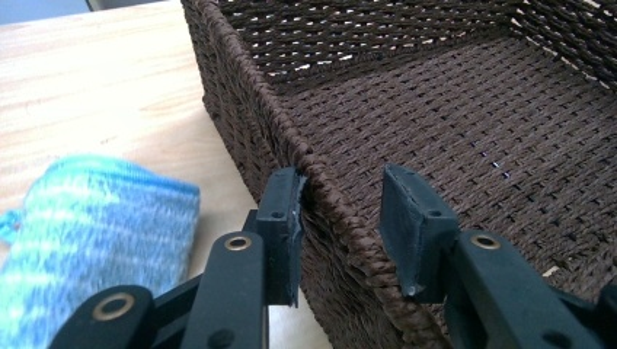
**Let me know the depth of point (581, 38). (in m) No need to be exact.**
0.32 metres

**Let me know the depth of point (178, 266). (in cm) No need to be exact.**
18 centimetres

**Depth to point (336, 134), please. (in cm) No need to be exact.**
25 centimetres

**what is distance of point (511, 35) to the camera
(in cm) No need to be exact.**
36 centimetres

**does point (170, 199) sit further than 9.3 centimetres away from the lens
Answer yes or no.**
yes

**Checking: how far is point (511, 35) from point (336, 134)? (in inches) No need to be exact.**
11 inches

